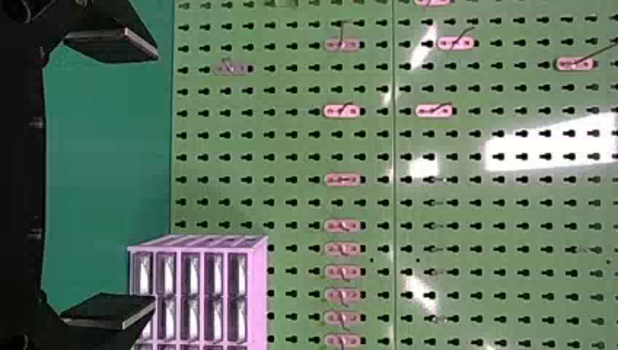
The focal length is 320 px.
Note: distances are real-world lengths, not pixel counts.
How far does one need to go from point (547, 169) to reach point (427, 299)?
1.250 feet

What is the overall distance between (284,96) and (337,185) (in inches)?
9.09

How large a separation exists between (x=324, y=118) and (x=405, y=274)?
385 mm

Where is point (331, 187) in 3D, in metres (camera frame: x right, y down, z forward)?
(0.052, 0.022, 0.694)

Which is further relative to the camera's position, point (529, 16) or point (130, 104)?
point (529, 16)

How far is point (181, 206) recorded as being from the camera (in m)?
0.709

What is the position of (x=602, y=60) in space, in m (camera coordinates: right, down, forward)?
(0.635, -0.252, 0.674)

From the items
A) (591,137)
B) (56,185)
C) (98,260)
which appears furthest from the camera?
(591,137)

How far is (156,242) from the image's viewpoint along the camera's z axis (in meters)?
0.597

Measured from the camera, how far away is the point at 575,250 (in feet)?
2.202

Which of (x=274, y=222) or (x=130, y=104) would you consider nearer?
(x=130, y=104)

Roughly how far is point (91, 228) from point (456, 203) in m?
0.703

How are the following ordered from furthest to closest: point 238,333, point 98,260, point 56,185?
point 238,333 → point 98,260 → point 56,185

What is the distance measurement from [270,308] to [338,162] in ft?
1.167

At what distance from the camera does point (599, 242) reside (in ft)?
2.178

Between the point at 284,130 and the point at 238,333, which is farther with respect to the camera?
the point at 284,130

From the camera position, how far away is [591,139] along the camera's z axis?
670 mm

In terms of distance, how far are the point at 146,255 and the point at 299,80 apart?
1.534 ft

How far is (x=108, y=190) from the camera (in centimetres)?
50.8

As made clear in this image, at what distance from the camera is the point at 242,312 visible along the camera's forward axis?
53.8 centimetres

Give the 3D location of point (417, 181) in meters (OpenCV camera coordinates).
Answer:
(0.239, 0.010, 0.685)

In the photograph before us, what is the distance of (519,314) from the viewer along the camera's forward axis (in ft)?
2.190

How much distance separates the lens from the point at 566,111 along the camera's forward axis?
28.00 inches
